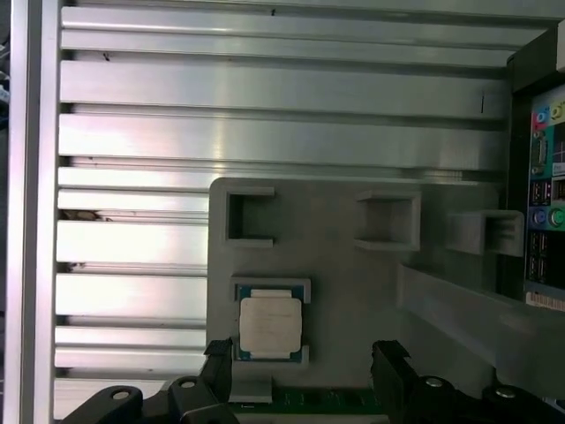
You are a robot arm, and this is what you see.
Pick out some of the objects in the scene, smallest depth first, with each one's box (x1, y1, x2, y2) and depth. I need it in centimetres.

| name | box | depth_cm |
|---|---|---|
| green RAM module | [230, 388, 383, 415] | 24.5 |
| gray plastic tray | [207, 178, 498, 387] | 25.9 |

